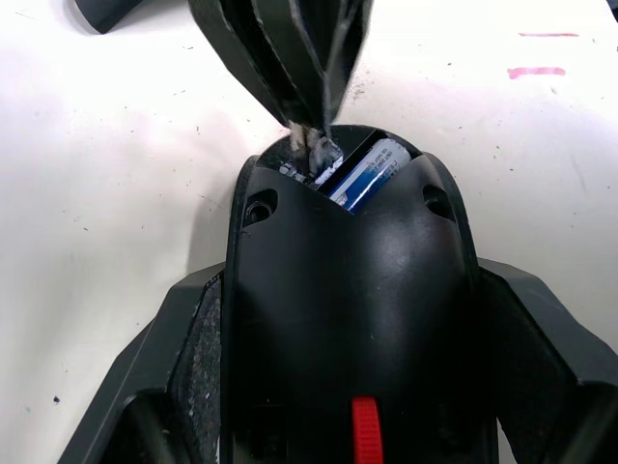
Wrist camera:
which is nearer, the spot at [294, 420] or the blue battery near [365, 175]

The closer one is the spot at [294, 420].

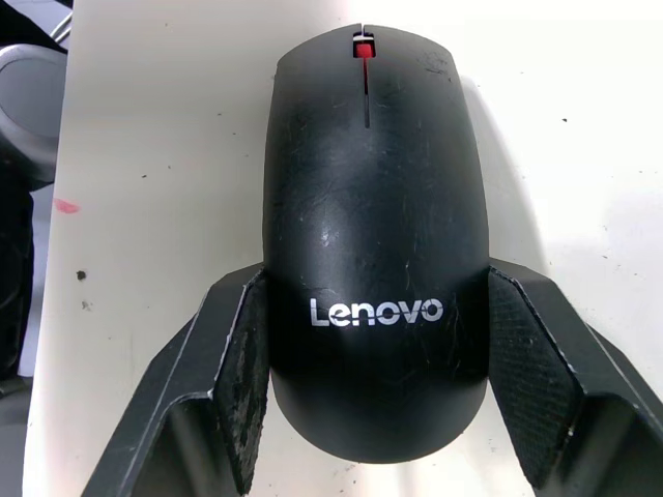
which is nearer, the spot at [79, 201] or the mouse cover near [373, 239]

The closer one is the mouse cover near [373, 239].

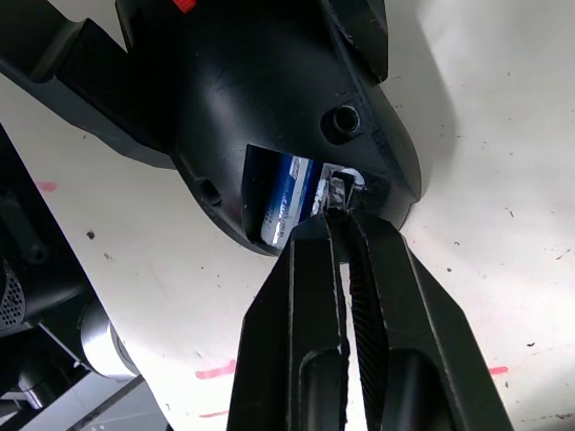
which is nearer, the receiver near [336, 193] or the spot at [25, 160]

The closer one is the receiver near [336, 193].

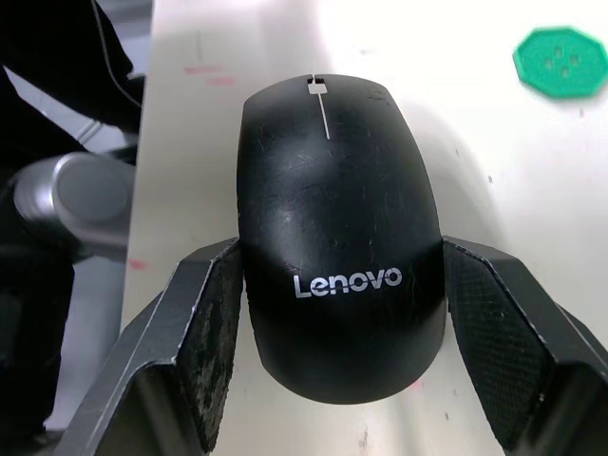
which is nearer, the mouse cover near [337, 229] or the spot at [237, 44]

The closer one is the mouse cover near [337, 229].

